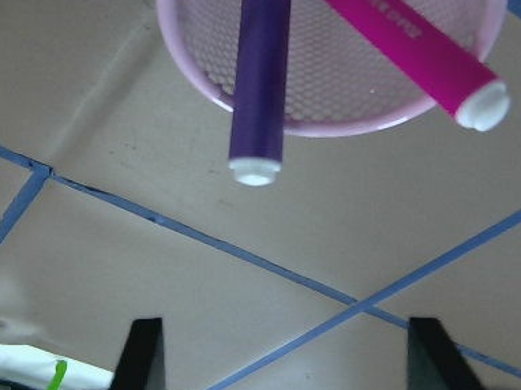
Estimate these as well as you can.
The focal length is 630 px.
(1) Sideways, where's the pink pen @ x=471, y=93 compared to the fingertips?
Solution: right 4.5 centimetres
